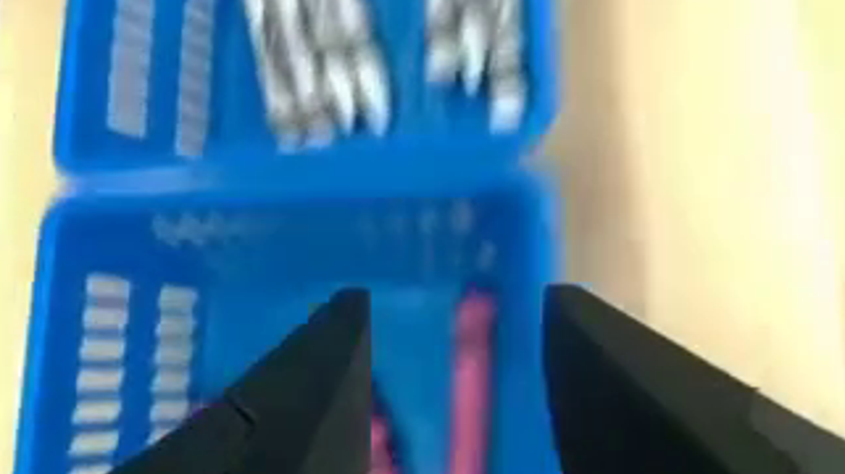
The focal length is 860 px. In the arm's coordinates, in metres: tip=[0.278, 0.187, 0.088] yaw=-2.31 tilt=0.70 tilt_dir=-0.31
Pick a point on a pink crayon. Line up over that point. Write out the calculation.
Pink crayon: pixel (477, 312)
Spot straight below the gripper: (570, 356)
Gap right in the picture: about -0.020 m
Gap up in the picture: about 0.010 m
Picture right, in the arm's axes = (cos(yaw), sin(yaw)) = (cos(-2.31), sin(-2.31)) = (-0.674, -0.739)
Picture up, in the arm's axes = (-sin(yaw), cos(yaw)) = (0.739, -0.674)
Move = gap right * picture right + gap up * picture up = -0.020 * (-0.674, -0.739) + 0.010 * (0.739, -0.674) = (0.021, 0.008) m
Goal = tip + move = (0.278, 0.187) + (0.021, 0.008) = (0.299, 0.195) m
Distance to move = sqrt(0.021^2 + 0.008^2) = 0.022 m
Lined up before the move (within 0.02 m)? 0.022 >= 0.02, so no
